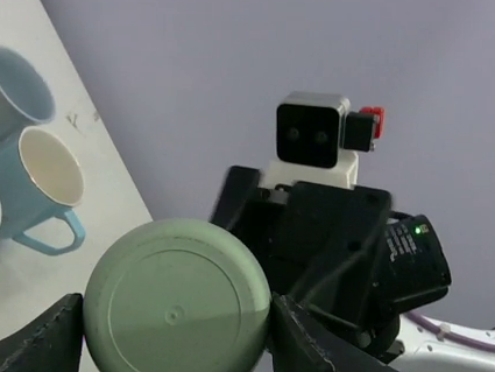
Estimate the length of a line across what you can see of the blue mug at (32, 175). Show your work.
Real size: about 12.3 cm
Opposite edges: (24, 129), (47, 254)
Apparent size = sqrt((47 - 24)^2 + (254 - 129)^2) = 127 px
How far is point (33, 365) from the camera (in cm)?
10.6
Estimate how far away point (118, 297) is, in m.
0.131
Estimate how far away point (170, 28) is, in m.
0.776
